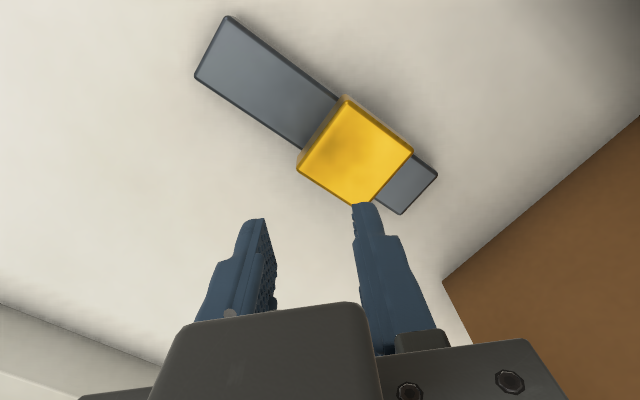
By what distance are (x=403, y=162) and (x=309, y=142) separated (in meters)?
0.055

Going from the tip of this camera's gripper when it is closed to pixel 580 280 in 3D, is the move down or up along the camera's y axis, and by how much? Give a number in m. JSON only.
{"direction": "down", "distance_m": 0.030}

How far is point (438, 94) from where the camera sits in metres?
0.216

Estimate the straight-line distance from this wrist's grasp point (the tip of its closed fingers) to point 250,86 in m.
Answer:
0.097

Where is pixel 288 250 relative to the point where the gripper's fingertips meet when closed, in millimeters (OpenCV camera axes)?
(-22, 23, 111)

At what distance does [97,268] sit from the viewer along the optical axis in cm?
27.1

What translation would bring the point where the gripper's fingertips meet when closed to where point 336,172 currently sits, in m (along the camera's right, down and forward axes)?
(0.013, -0.032, 0.036)

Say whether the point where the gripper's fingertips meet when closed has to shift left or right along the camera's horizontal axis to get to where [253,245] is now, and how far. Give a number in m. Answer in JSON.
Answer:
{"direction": "left", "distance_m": 0.023}

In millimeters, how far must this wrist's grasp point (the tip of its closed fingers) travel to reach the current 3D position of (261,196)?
99

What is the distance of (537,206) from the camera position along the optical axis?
0.819ft

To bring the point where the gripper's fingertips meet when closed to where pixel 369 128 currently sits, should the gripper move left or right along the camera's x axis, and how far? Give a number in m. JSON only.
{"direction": "right", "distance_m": 0.030}

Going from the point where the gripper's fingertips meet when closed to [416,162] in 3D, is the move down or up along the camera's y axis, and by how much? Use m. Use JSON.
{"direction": "up", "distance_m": 0.041}

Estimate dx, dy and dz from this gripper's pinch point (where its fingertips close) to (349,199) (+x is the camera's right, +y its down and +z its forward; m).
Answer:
(0.021, -0.017, 0.044)

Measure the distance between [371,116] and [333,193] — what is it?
0.161 feet

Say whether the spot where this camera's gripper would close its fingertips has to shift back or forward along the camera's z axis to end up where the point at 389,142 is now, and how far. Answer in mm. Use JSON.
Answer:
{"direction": "forward", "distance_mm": 29}

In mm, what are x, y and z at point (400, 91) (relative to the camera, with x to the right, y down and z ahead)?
(51, -69, 215)

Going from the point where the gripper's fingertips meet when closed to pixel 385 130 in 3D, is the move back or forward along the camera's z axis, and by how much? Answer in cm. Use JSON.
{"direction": "forward", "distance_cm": 2.6}

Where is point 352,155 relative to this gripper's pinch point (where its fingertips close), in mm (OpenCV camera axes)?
(22, -42, 32)

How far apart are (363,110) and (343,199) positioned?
0.174ft

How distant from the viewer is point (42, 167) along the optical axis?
231 mm
